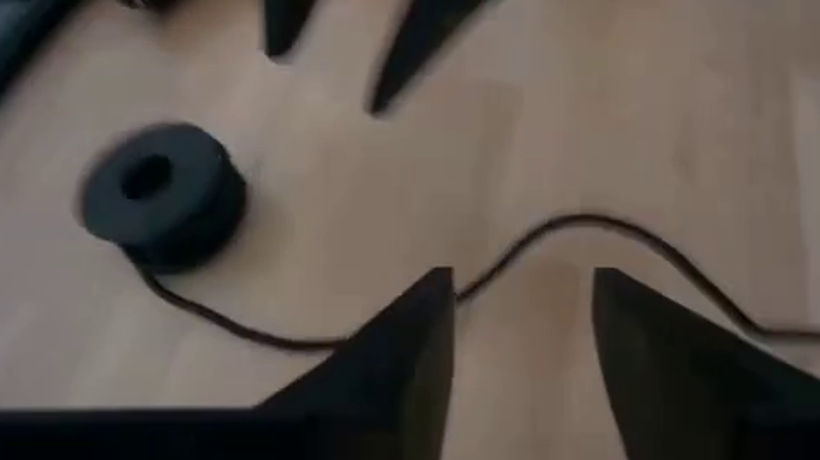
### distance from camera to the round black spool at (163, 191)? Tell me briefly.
From the lens, the round black spool at (163, 191) is about 25.3 cm away.

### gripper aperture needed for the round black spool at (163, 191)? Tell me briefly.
The round black spool at (163, 191) measures 7.3 cm across.

